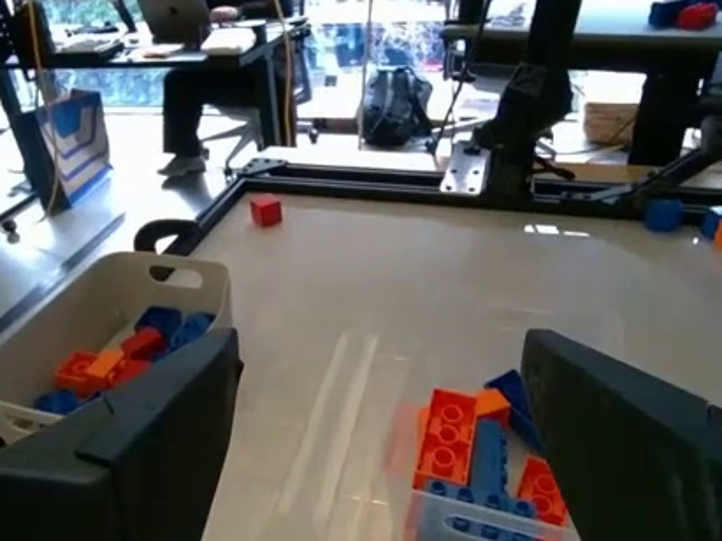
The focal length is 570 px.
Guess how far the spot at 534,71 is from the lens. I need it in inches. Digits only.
25.5
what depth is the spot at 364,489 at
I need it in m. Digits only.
0.403
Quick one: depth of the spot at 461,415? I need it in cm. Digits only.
38.7
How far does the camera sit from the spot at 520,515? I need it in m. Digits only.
0.328
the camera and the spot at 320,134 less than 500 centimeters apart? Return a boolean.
true
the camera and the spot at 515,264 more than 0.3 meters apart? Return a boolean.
true
